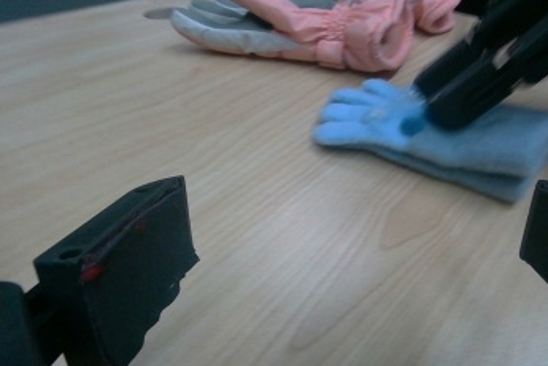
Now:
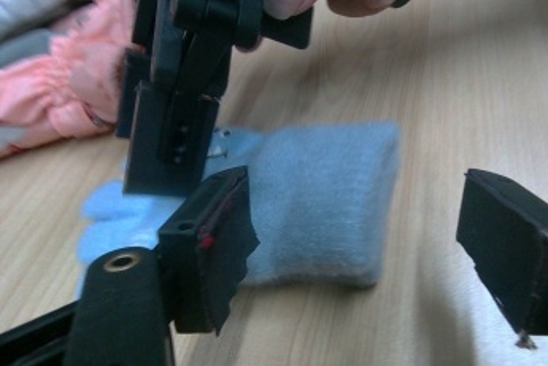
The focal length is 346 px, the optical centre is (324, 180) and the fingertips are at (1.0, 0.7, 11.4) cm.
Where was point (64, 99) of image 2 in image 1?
[333, 37]
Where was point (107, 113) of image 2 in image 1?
[353, 56]
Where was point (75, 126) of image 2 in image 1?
[329, 56]
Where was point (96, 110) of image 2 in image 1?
[348, 52]
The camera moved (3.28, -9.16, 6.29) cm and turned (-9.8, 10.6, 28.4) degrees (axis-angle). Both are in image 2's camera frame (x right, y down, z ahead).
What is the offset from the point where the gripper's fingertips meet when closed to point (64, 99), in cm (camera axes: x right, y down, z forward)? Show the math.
Same point in image 1: (333, 37)
Lens distortion: small
Without the rotation = (333, 37) rotated by (9.8, -10.6, -28.4) degrees = (175, -10)
Parallax in x = 175 - 64 = 111 px
Pixels from centre = 175 - 324 = -149 px
Depth = (focal length * move right - pixels from centre * move ahead) / parallax = (346 * 3.28 - (-149) * 6.29) / 111 = (1134.88 - (-937.21)) / 111 = 2072.09 / 111 = 18.7 cm
Right of the camera = (x - centre x) * depth / focal length = (64 - 324) * 18.7 / 346 = -14.1 cm
Down from the camera = (y - centre y) * depth / focal length = (99 - 180) * 18.7 / 346 = -4.4 cm
Offset = (right, down, depth) - fingertips = (-14.1, -4.4, 18.7) - (1.0, 0.7, 11.4) = (-15.1, -5.1, 7.3) cm
Between the fingers? no
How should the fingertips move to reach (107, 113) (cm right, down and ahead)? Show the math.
Same point in image 1: (353, 56)
Lens distortion: small
Without the rotation = (353, 56) rotated by (9.8, -10.6, -28.4) degrees = (207, 1)
Parallax in y = 1 - 113 = -112 px
Pixels from centre = 1 - 180 = -179 px
Depth = (focal length * move down - pixels from centre * move ahead) / parallax = (346 * (-9.16) - (-179) * 6.29) / (-112) = (-3169.36 - (-1125.91)) / (-112) = -2043.45 / (-112) = 18.2 cm
Right of the camera = (x - centre x) * depth / focal length = (107 - 324) * 18.2 / 346 = -11.4 cm
Down from the camera = (y - centre y) * depth / focal length = (113 - 180) * 18.2 / 346 = -3.5 cm
Offset = (right, down, depth) - fingertips = (-11.4, -3.5, 18.2) - (1.0, 0.7, 11.4) = (-12.4, -4.2, 6.8) cm
Between the fingers? no
